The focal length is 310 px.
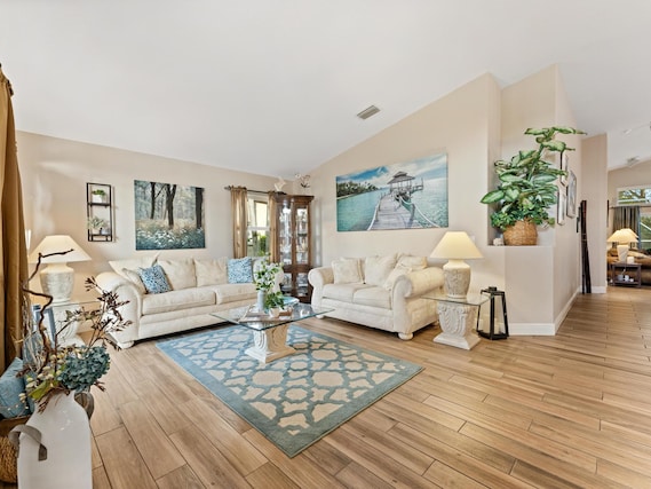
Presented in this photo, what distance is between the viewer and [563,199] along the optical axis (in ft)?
13.8

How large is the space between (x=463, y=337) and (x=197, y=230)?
162 inches

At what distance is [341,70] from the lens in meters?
3.42

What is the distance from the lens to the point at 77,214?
152 inches

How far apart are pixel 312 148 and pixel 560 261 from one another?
13.0ft

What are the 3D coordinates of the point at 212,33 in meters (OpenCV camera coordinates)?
(-1.00, -1.85, 2.67)

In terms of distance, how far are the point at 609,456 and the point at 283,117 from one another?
14.2ft

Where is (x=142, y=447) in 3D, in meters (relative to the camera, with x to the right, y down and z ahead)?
(-1.06, 1.17, 1.76)

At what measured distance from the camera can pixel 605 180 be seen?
6.31 metres

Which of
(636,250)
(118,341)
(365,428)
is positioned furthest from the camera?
(636,250)

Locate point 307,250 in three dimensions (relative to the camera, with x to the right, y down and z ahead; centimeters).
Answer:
(-36, 11, 585)

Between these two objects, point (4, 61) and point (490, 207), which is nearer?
point (4, 61)

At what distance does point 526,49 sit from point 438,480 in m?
4.18

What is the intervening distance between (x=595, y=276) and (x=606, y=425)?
5.82 meters

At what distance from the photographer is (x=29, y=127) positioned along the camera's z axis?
3473mm

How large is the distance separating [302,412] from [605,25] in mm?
4570

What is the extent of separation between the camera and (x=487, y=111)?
12.5ft

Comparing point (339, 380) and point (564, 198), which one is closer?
point (339, 380)

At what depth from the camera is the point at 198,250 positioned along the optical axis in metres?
4.99

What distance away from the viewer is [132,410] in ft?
6.99

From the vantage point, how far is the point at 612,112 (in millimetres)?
4982

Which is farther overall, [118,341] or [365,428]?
[118,341]

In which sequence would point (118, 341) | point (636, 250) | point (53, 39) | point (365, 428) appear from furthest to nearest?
point (636, 250) > point (118, 341) > point (53, 39) > point (365, 428)
